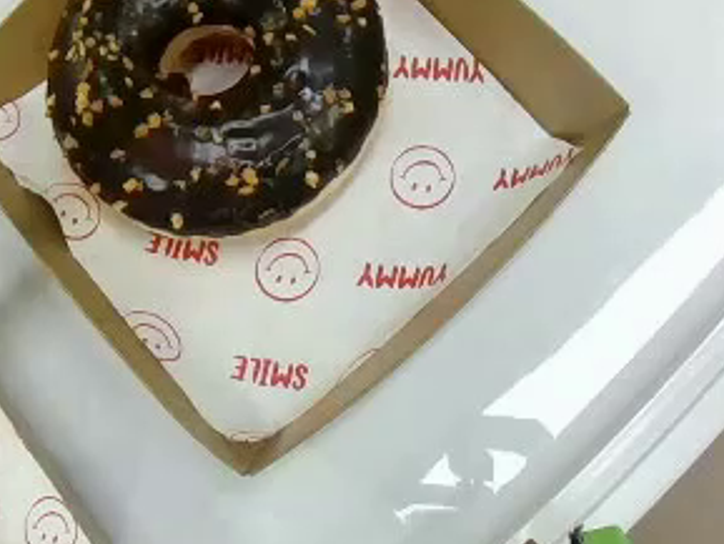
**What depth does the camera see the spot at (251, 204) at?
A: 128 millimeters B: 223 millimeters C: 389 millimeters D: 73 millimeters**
B: 223 millimeters

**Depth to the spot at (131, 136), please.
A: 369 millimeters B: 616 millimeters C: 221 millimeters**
C: 221 millimeters

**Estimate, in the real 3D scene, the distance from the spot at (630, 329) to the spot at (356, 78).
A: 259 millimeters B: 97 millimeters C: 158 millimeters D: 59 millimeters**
B: 97 millimeters

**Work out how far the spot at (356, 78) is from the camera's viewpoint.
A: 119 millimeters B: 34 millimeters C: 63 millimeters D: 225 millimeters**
D: 225 millimeters

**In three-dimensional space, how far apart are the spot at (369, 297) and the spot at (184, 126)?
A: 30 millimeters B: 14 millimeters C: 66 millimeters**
C: 66 millimeters

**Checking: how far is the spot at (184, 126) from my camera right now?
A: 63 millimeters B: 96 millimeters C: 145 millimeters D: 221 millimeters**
D: 221 millimeters

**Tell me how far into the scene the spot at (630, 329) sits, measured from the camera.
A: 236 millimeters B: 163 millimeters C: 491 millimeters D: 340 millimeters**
A: 236 millimeters

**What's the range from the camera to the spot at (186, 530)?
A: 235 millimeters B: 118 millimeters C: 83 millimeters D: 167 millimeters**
A: 235 millimeters

